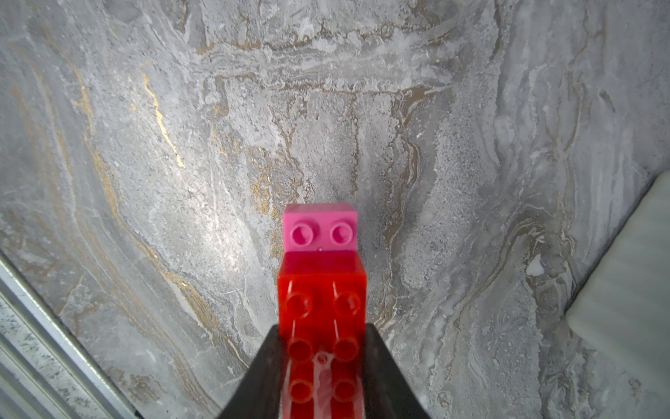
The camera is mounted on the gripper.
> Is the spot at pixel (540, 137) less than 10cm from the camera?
No
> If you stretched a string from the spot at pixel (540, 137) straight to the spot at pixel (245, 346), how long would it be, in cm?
31.5cm
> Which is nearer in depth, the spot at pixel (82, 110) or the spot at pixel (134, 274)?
The spot at pixel (82, 110)
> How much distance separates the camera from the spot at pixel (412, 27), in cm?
17.2cm
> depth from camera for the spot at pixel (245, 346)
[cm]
21.5cm
